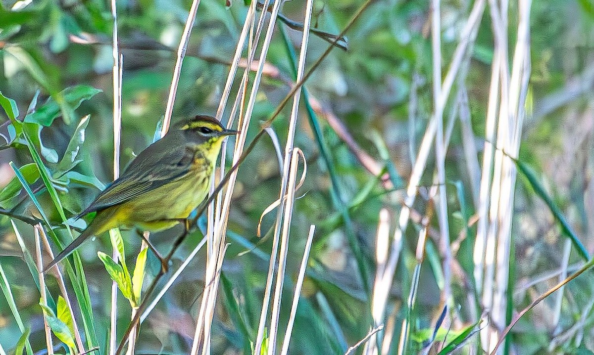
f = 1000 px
- Find the true width of the bird seen at x=157, y=182. (in metres)
- 0.043 meters
